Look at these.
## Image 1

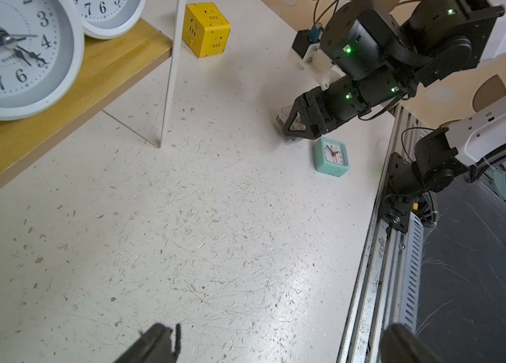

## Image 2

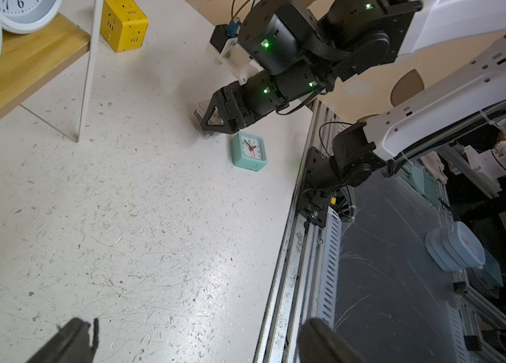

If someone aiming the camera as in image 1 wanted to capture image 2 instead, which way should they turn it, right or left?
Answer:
right
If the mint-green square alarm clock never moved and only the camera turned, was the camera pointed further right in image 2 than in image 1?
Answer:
yes
